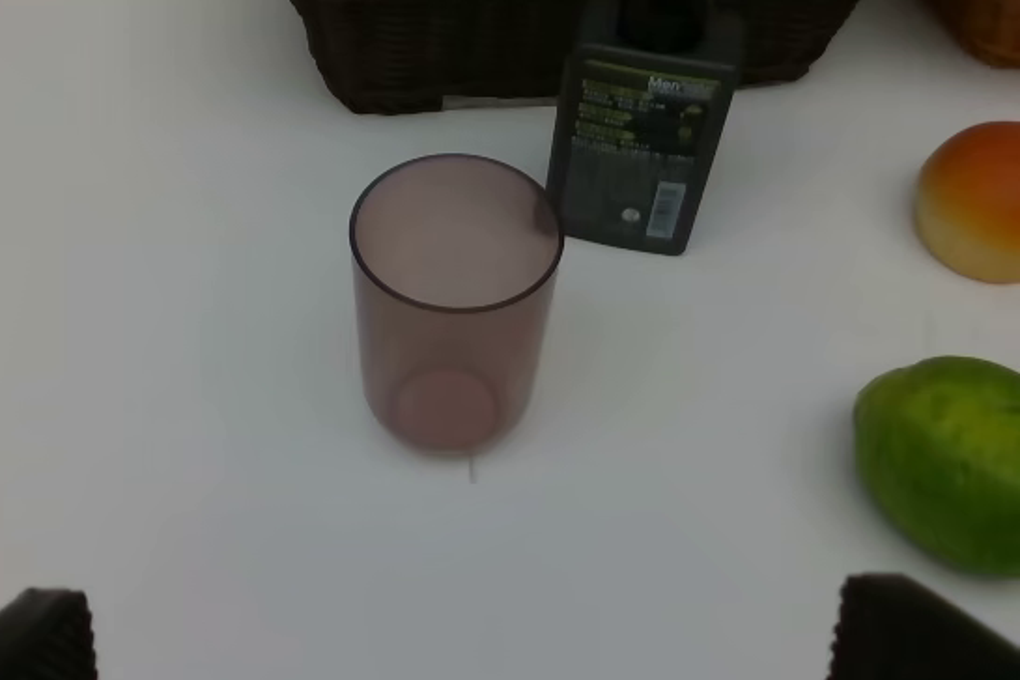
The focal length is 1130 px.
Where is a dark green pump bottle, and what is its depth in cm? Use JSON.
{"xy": [649, 131], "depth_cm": 43.1}
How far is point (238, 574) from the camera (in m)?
0.388
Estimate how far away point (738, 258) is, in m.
0.488
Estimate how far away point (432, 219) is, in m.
0.386
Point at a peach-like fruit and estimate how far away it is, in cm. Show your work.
Position in the image: (970, 202)
Edges: (966, 129), (966, 277)
Span in the image = 277 − 129 = 148 px
Actual span ≈ 6.2 cm
Depth = focal length × actual span / span in the image = 1130 × 6.2 / 148 = 47.3 cm
